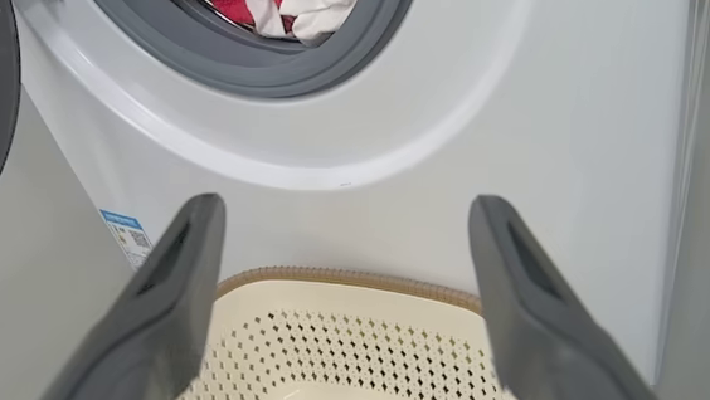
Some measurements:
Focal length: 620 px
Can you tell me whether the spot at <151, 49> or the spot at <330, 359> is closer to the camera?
the spot at <151, 49>
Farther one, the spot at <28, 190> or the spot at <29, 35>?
the spot at <28, 190>
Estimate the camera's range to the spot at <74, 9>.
509 mm
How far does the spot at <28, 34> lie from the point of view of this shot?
538 mm
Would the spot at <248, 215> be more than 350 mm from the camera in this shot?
yes
